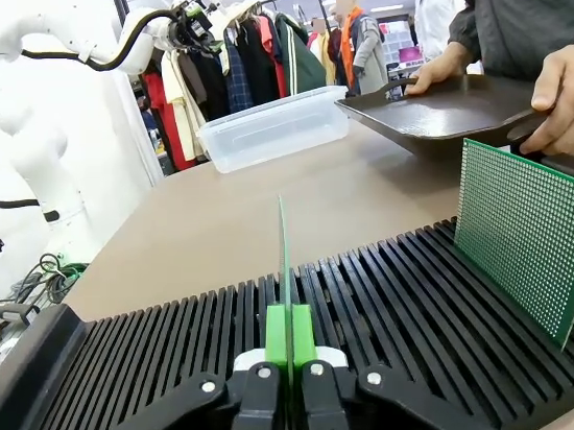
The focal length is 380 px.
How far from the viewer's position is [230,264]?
1.168 ft

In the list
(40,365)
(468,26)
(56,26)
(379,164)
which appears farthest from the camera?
(56,26)

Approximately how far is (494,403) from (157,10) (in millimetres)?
928

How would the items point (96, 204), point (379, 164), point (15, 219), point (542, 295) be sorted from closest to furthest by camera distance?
1. point (542, 295)
2. point (379, 164)
3. point (15, 219)
4. point (96, 204)

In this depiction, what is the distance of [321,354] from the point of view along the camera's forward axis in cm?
13.2

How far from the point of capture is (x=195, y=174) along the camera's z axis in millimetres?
884

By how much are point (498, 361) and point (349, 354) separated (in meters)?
0.076

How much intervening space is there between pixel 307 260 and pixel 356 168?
10.00 inches

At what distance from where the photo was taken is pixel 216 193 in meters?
0.636

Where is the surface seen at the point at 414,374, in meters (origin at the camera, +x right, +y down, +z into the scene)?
(0.060, 0.074, 0.158)

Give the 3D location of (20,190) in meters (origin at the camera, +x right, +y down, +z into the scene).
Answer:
(-1.203, -0.118, 1.404)

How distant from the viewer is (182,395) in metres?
0.098

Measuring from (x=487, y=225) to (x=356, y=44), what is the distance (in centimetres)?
339.3

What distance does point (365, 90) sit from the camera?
10.587 ft

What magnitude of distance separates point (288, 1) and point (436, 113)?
1.762m

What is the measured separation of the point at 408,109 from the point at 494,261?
45.2 cm

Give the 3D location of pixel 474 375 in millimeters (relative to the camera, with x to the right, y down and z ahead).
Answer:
(86, 73, 147)

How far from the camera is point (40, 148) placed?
74.0 centimetres

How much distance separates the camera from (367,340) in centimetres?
18.6

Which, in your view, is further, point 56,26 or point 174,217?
point 56,26

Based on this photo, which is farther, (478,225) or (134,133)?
(134,133)

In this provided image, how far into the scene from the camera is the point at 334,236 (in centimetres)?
34.8

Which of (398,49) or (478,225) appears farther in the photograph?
(398,49)
